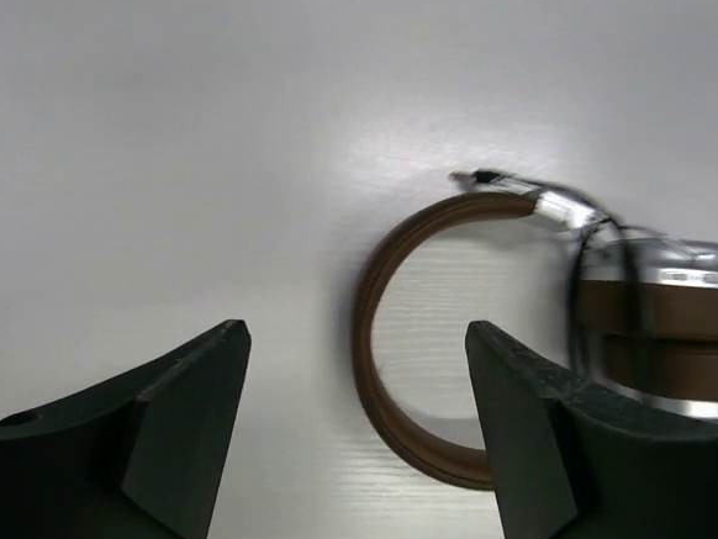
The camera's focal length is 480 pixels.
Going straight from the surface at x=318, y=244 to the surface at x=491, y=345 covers 0.158 meters.
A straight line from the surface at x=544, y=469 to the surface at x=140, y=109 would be 0.257 meters long.
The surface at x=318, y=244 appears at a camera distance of 0.266 meters.
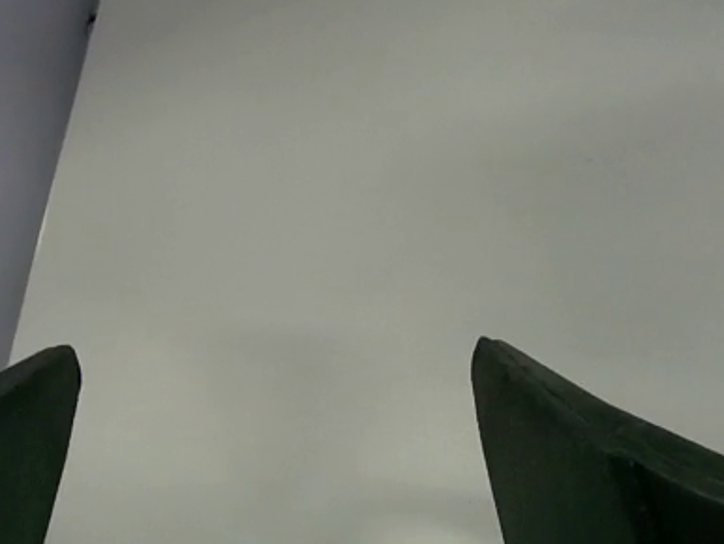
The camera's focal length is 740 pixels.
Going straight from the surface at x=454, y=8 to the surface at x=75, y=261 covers 0.368 meters.
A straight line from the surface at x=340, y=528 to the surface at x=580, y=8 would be 0.268 meters long.
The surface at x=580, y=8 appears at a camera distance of 0.344 meters.
